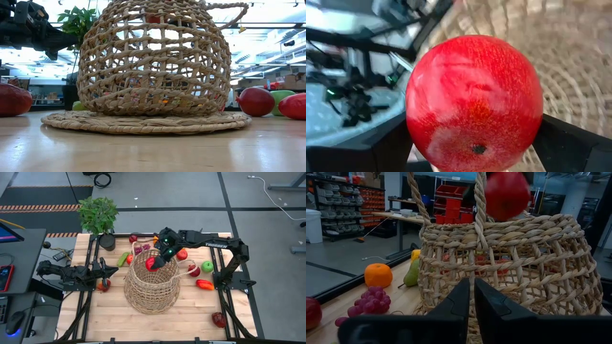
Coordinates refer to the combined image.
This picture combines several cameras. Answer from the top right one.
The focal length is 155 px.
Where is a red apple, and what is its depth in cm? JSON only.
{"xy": [473, 100], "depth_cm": 6.6}
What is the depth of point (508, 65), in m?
0.071
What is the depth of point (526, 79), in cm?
7.3
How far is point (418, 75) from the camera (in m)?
0.077
